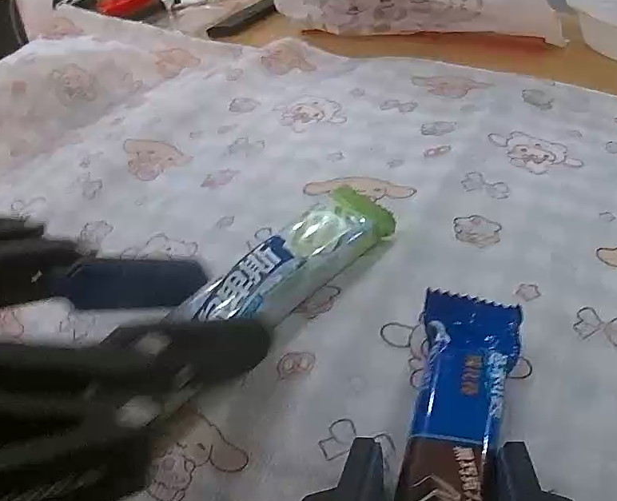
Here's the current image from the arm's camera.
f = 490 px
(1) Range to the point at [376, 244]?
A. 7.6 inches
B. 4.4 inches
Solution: A
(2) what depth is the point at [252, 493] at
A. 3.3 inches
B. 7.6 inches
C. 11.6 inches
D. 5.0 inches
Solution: D
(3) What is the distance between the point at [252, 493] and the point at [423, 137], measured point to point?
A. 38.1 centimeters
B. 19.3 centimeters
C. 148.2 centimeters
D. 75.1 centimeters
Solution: B
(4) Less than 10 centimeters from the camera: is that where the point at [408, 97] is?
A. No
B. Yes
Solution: A
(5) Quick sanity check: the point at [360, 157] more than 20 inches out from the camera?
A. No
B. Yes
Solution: A
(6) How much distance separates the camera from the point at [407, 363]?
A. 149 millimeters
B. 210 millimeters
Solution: A
